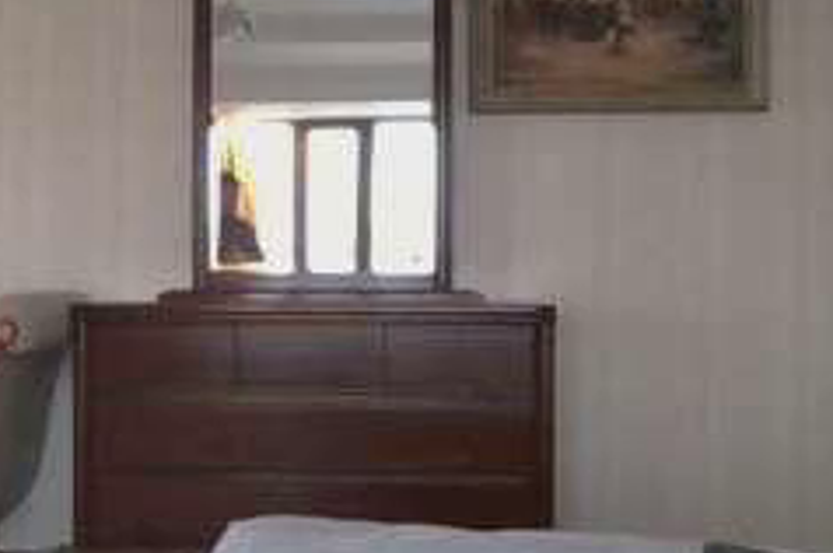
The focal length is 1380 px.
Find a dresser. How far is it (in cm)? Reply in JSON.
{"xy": [393, 411], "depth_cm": 329.3}
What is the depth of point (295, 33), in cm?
373.7
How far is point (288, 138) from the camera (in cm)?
374.5
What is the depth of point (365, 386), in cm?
329.9
